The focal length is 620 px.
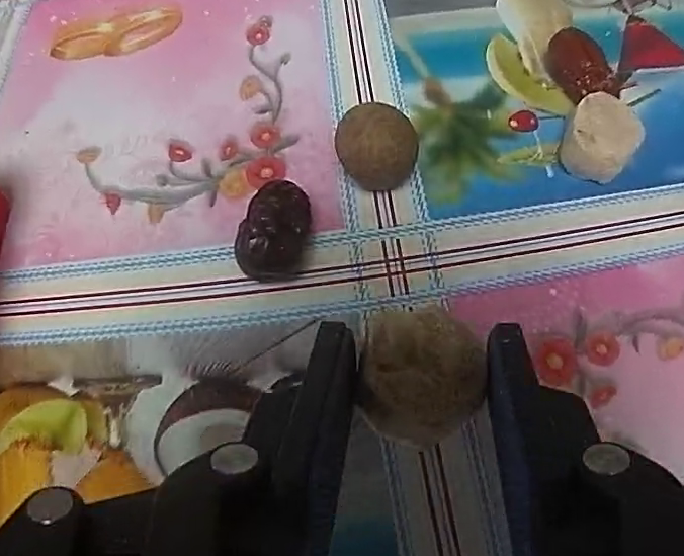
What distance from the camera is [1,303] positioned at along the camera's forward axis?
162 millimetres

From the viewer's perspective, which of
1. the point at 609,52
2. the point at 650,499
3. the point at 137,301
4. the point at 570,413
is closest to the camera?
the point at 650,499

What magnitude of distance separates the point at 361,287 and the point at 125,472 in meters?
0.075

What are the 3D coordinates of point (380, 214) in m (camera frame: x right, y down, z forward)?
(0.010, -0.017, 0.166)

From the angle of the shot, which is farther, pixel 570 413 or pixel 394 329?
pixel 394 329

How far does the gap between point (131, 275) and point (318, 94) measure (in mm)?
79

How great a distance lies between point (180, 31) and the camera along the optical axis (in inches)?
8.02

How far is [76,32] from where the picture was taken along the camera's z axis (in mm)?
209

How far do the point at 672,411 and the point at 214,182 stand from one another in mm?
137

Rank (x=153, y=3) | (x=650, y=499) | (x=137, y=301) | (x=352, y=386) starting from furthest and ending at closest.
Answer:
(x=153, y=3)
(x=137, y=301)
(x=352, y=386)
(x=650, y=499)

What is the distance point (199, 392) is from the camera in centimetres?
14.8

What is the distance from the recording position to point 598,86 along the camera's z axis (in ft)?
0.546

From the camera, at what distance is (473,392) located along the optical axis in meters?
0.114

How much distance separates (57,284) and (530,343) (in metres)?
0.128

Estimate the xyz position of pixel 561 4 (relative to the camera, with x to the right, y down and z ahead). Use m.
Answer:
(0.078, -0.097, 0.198)

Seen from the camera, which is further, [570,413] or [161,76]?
[161,76]

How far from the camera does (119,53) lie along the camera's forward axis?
0.202 m

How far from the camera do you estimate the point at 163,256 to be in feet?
0.543

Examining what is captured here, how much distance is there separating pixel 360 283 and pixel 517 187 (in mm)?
51

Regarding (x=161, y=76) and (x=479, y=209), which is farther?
(x=161, y=76)

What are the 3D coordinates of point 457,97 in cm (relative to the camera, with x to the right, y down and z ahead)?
(3.5, -5.5, 18.2)

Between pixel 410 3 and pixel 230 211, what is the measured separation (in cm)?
9.9

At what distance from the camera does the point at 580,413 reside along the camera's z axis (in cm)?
9.2
